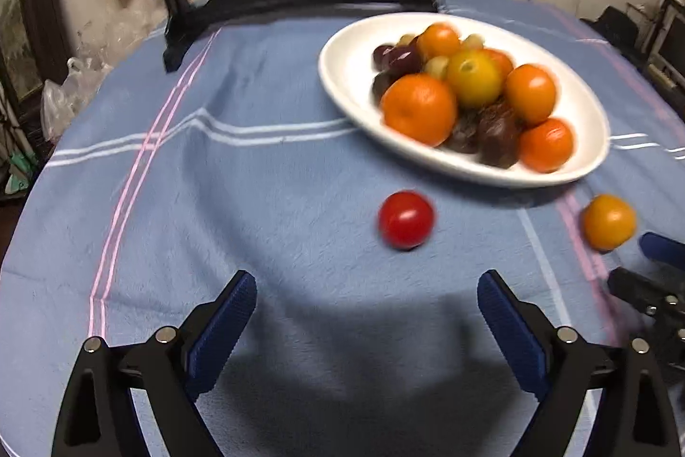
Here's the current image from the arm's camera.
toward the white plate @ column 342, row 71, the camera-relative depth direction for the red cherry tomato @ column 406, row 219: farther
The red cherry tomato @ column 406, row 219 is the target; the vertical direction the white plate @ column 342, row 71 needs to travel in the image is down.
